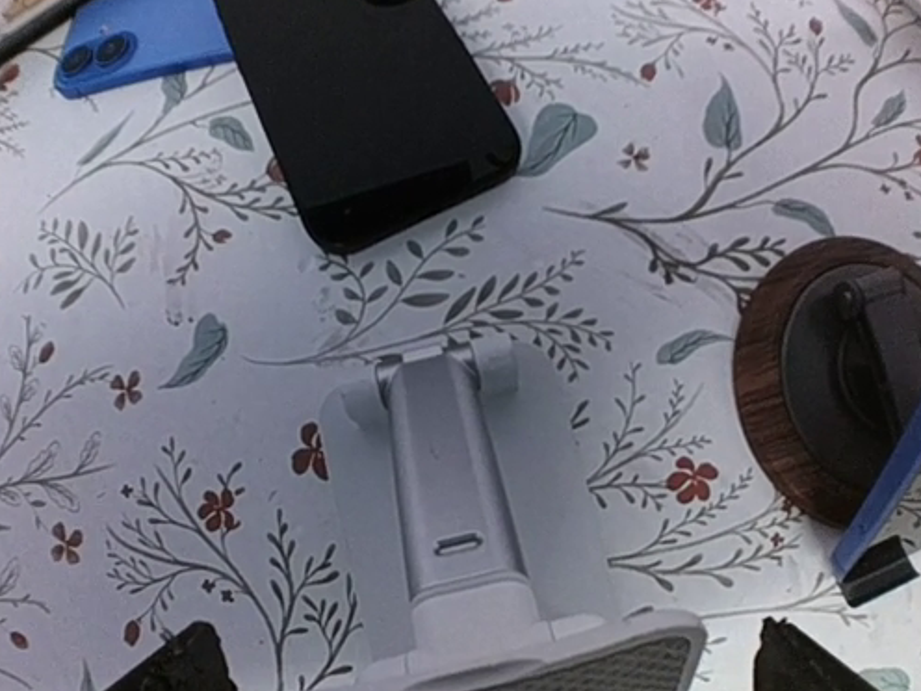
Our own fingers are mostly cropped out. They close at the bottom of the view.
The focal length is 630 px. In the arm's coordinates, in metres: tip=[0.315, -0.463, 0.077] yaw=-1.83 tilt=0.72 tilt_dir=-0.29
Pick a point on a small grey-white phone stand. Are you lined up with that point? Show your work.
Small grey-white phone stand: at (459, 560)
Going straight down, the gripper lands at: (491, 666)
Error right in the image ≈ -0.006 m
Error up in the image ≈ 0.017 m
Image right, in the arm's axes = (cos(yaw), sin(yaw)) = (cos(-1.83), sin(-1.83)) = (-0.256, -0.967)
Image up, in the arm's axes = (-sin(yaw), cos(yaw)) = (0.967, -0.256)
Move = error right * image right + error up * image up = -0.006 * (-0.256, -0.967) + 0.017 * (0.967, -0.256) = (0.018, 0.001) m
Target = tip + move = (0.315, -0.463) + (0.018, 0.001) = (0.333, -0.462) m
Distance to move = sqrt(0.018^2 + 0.001^2) = 0.018 m
Lined up (within 0.02 m)? 0.018 < 0.02, so yes
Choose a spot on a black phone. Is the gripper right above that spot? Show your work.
Black phone: at (357, 69)
Going straight down, the gripper lands at: (491, 666)
Error right in the image ≈ -0.042 m
Error up in the image ≈ 0.164 m
Image right, in the arm's axes = (cos(yaw), sin(yaw)) = (cos(-1.83), sin(-1.83)) = (-0.256, -0.967)
Image up, in the arm's axes = (-sin(yaw), cos(yaw)) = (0.967, -0.256)
Move = error right * image right + error up * image up = -0.042 * (-0.256, -0.967) + 0.164 * (0.967, -0.256) = (0.169, -0.001) m
Target = tip + move = (0.315, -0.463) + (0.169, -0.001) = (0.484, -0.464) m
Distance to move = sqrt(0.169^2 + (-0.001)^2) = 0.169 m
Lined up (within 0.02 m)? 0.169 >= 0.02, so no
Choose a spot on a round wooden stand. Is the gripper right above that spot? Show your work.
Round wooden stand: at (840, 374)
Going straight down, the gripper lands at: (491, 666)
Error right in the image ≈ 0.102 m
Error up in the image ≈ 0.061 m
Image right, in the arm's axes = (cos(yaw), sin(yaw)) = (cos(-1.83), sin(-1.83)) = (-0.256, -0.967)
Image up, in the arm's axes = (-sin(yaw), cos(yaw)) = (0.967, -0.256)
Move = error right * image right + error up * image up = 0.102 * (-0.256, -0.967) + 0.061 * (0.967, -0.256) = (0.033, -0.114) m
Target = tip + move = (0.315, -0.463) + (0.033, -0.114) = (0.348, -0.577) m
Distance to move = sqrt(0.033^2 + (-0.114)^2) = 0.119 m
Lined up (within 0.02 m)? 0.119 >= 0.02, so no
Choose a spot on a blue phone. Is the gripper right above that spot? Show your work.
Blue phone: at (136, 43)
Going straight down, the gripper lands at: (491, 666)
Error right in the image ≈ -0.138 m
Error up in the image ≈ 0.195 m
Image right, in the arm's axes = (cos(yaw), sin(yaw)) = (cos(-1.83), sin(-1.83)) = (-0.256, -0.967)
Image up, in the arm's axes = (-sin(yaw), cos(yaw)) = (0.967, -0.256)
Move = error right * image right + error up * image up = -0.138 * (-0.256, -0.967) + 0.195 * (0.967, -0.256) = (0.224, 0.084) m
Target = tip + move = (0.315, -0.463) + (0.224, 0.084) = (0.539, -0.379) m
Distance to move = sqrt(0.224^2 + 0.084^2) = 0.239 m
Lined up (within 0.02 m)? 0.239 >= 0.02, so no
